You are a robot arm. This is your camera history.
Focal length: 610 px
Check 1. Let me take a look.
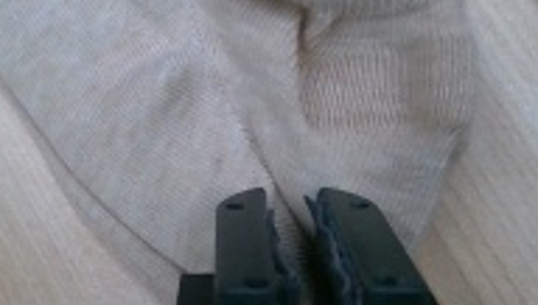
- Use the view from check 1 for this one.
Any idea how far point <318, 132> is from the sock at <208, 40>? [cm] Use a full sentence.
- From point <318, 132> to the sock at <208, 40> it is 3.1 cm.
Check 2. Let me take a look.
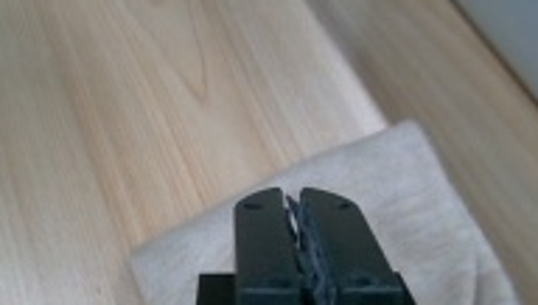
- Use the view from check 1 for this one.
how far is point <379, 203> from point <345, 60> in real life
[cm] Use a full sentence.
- The direct distance between point <345, 60> and point <379, 203> works out to 2.5 cm.
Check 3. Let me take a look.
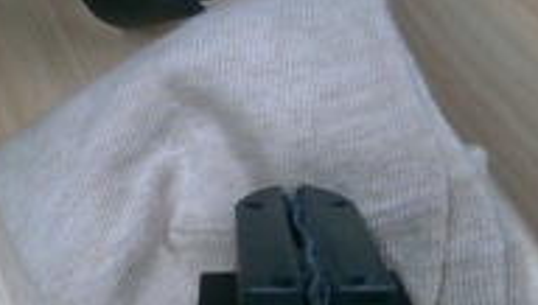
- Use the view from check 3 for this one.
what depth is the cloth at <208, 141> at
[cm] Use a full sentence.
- By my estimate, the cloth at <208, 141> is 9.6 cm from the camera.
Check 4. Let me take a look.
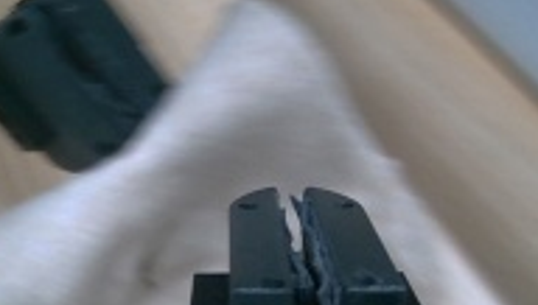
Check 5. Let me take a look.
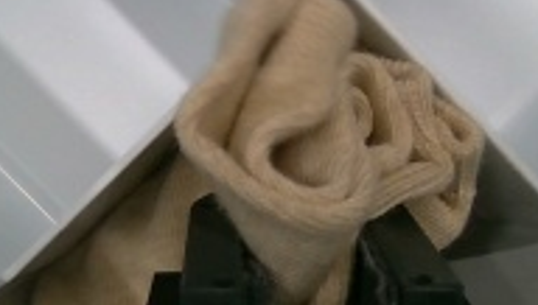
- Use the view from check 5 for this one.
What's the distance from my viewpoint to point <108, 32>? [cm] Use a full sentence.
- Point <108, 32> lies at roughly 14.6 cm from the camera.
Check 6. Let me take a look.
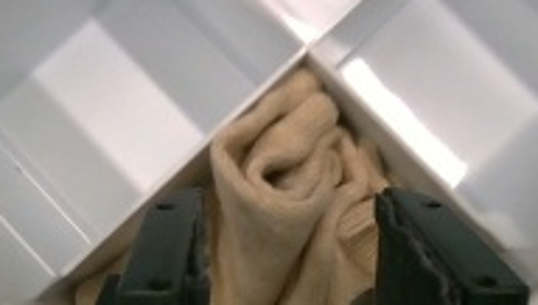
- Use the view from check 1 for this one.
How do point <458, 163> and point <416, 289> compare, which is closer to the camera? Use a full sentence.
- The nearer to the camera, of point <458, 163> and point <416, 289>, is point <416, 289>.
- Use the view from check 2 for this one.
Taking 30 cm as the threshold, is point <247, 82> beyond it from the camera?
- No
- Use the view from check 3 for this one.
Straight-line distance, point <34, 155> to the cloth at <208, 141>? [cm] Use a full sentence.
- The real-world distance between point <34, 155> and the cloth at <208, 141> is approximately 3.8 cm.
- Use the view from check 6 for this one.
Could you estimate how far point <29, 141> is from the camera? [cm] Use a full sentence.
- Seen from the camera, point <29, 141> lies at a depth of 17.7 cm.
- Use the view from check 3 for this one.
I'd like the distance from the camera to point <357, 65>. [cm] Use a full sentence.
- The estimated depth of point <357, 65> from the camera is 10.6 cm.
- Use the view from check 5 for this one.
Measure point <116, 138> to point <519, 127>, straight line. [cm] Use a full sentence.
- The 3D distance between point <116, 138> and point <519, 127> comes to 9.9 cm.
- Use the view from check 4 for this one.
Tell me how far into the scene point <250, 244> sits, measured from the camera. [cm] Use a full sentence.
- The range from the camera to point <250, 244> is 7.7 cm.
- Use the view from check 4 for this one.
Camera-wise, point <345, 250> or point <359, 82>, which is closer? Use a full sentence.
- Comparing point <345, 250> with point <359, 82>, the nearer to the camera is point <345, 250>.
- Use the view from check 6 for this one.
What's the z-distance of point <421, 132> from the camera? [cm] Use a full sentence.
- The camera sees point <421, 132> at a depth of 18.6 cm.
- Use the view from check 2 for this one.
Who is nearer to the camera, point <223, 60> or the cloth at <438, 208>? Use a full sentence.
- Of the cloth at <438, 208> and point <223, 60>, the one nearer the lens is the cloth at <438, 208>.
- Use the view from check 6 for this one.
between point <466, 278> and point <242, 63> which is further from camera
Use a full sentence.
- Depth comparison of point <466, 278> and point <242, 63>: the farther is point <242, 63>.
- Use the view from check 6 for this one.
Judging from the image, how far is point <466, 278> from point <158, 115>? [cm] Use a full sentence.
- Taking depth into account, point <466, 278> and point <158, 115> are 12.7 cm apart.
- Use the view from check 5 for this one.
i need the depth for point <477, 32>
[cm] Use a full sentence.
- The distance between the lens and point <477, 32> is 15.6 cm.
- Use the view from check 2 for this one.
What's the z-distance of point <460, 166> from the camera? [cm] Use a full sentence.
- The distance from the camera to point <460, 166> comes out to 18.9 cm.
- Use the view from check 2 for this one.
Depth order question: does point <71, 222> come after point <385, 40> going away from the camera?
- No
